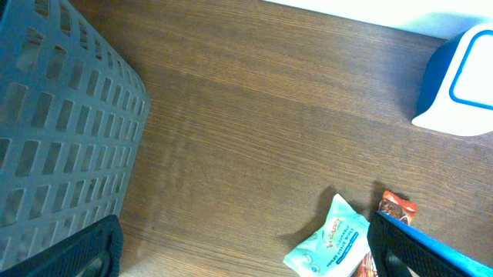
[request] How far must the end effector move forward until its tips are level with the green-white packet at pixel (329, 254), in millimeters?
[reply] 166
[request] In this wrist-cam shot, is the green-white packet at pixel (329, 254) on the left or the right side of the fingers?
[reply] right
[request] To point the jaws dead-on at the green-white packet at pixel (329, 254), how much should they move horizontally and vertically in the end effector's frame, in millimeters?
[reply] 113 to the right, 218 down
